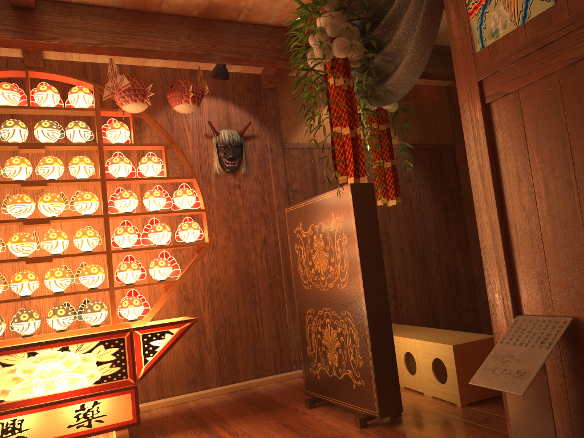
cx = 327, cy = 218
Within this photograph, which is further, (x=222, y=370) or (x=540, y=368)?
(x=222, y=370)

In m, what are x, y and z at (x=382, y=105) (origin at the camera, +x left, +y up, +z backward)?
(-0.32, 0.65, -2.90)

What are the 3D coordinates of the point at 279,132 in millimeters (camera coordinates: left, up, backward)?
(405, 737, -4298)

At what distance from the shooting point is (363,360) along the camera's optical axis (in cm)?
261

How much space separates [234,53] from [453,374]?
242 centimetres

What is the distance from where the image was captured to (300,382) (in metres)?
3.79

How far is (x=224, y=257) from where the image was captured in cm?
396

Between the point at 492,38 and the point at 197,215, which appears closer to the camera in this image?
the point at 492,38

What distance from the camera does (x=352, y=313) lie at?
2.67m

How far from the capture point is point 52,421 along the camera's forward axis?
2669mm

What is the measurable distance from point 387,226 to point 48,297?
9.28 ft

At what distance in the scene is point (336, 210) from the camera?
275cm

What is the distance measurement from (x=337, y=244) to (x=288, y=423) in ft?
3.38

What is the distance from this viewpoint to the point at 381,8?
2736mm

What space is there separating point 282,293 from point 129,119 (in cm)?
179

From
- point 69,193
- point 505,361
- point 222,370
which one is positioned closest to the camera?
point 505,361

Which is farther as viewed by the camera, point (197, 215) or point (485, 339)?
point (197, 215)

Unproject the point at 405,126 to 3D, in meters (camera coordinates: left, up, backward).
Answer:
(-0.59, 0.71, -3.84)

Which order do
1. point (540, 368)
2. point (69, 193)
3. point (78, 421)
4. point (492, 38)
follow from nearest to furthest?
point (540, 368) < point (492, 38) < point (78, 421) < point (69, 193)

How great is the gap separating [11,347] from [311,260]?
1.66 meters

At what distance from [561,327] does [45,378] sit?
2.54 m

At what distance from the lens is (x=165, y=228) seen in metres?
3.17

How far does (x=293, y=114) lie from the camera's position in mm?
4386
